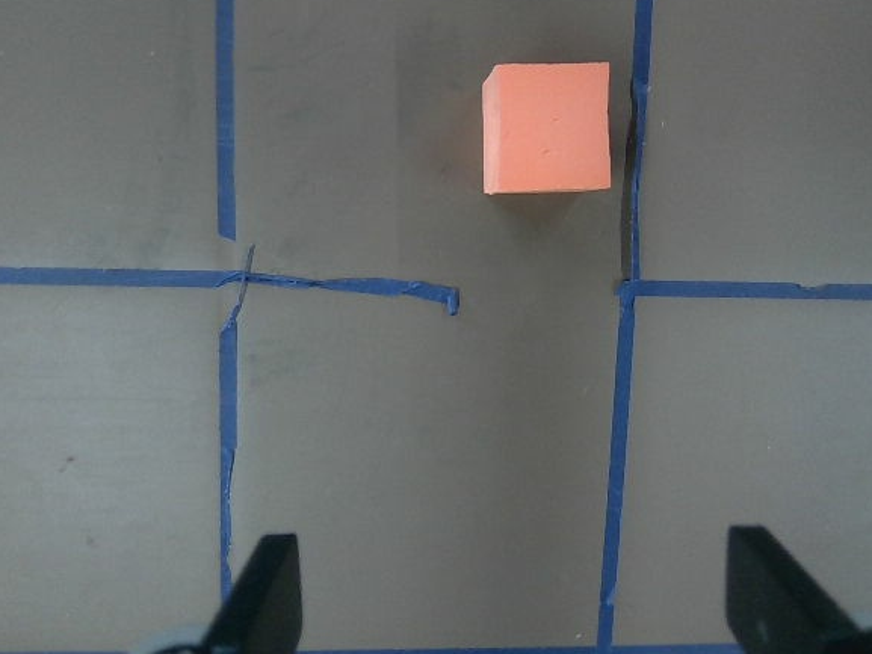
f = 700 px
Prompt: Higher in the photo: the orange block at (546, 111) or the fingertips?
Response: the orange block at (546, 111)

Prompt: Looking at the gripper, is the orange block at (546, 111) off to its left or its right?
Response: right

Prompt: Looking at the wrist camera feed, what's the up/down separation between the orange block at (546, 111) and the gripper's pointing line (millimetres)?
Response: 128 up

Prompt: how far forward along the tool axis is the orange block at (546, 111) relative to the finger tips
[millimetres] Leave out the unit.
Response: 201

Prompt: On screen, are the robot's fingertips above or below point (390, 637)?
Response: above

